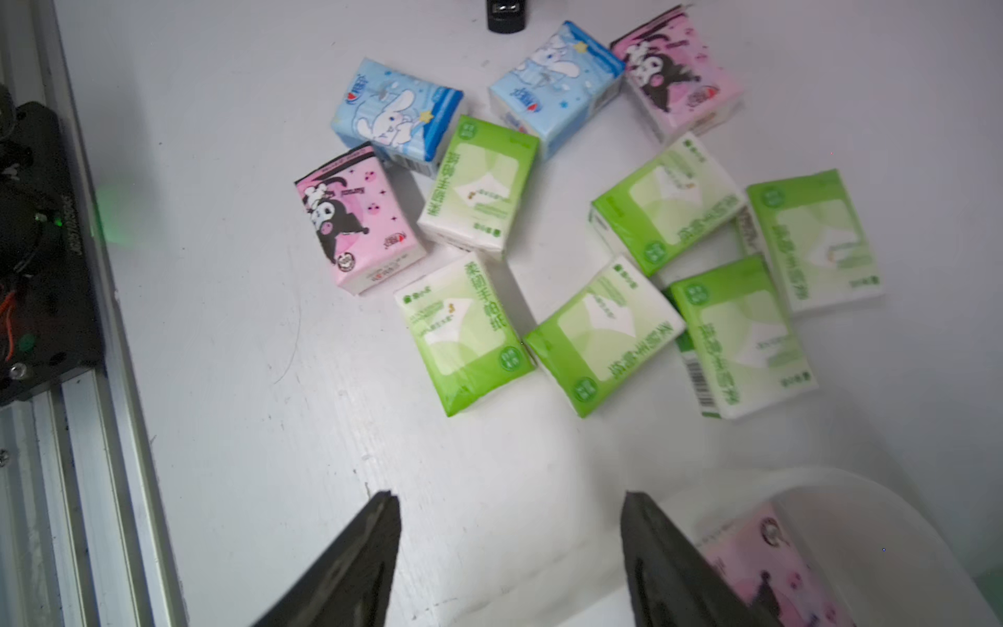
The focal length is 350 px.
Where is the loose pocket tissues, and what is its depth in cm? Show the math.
Location: (602, 335)
Endpoints: (554, 377), (655, 288)
Size in the image = sqrt((655 - 554)^2 + (377 - 288)^2) = 135 px
Real size: about 7.2 cm
Depth = focal length * real size / size in the image = 350 * 7.2 / 135 = 18.7 cm
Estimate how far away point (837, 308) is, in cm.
21.5
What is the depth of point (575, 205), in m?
0.235
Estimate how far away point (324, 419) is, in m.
0.214
